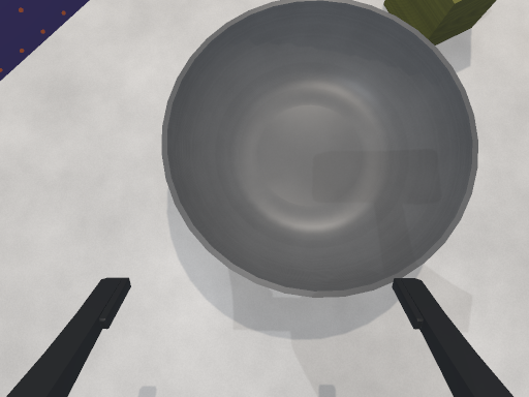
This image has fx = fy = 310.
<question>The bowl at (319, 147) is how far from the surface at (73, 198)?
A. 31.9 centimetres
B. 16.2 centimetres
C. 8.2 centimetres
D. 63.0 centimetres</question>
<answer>B.</answer>
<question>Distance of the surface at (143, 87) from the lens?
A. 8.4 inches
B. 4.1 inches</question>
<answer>A.</answer>
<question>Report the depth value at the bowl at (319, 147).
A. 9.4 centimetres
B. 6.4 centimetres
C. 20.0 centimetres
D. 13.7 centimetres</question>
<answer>C.</answer>
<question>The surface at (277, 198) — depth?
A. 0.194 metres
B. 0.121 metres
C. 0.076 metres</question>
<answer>A.</answer>
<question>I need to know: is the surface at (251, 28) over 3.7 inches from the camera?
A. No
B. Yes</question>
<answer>B.</answer>
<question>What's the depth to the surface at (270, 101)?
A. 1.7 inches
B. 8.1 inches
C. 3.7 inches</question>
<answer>B.</answer>
